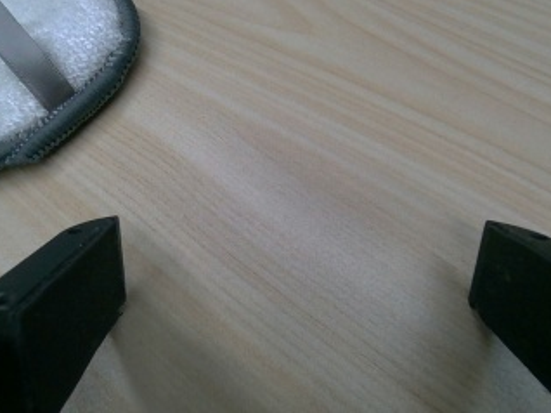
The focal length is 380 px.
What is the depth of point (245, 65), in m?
0.137
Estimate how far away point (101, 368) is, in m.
0.090
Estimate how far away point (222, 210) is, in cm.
11.0
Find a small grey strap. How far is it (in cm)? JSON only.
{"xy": [26, 59], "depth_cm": 11.3}
